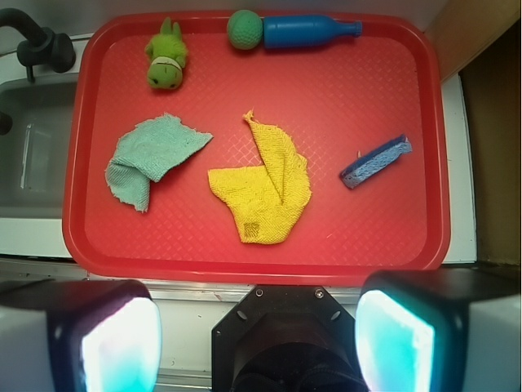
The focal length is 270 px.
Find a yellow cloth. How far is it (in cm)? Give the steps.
Position in the image: (265, 187)
Edges: (235, 223), (290, 137)
Span in the image = sqrt((290 - 235)^2 + (223 - 137)^2) = 102 px
Physical span ≈ 10.3 cm
Distance from the camera = focal length * physical span / span in the image = 270 * 10.3 / 102 = 27.3 cm
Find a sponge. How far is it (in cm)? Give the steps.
Position in the image: (374, 162)
Edges: (343, 181), (407, 139)
Span in the image = sqrt((407 - 343)^2 + (181 - 139)^2) = 77 px
Physical span ≈ 7.4 cm
Distance from the camera = focal length * physical span / span in the image = 270 * 7.4 / 77 = 25.9 cm
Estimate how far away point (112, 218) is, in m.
0.290
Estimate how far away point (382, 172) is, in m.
0.283
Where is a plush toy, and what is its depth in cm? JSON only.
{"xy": [165, 63], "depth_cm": 28.3}
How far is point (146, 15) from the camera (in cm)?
30.0
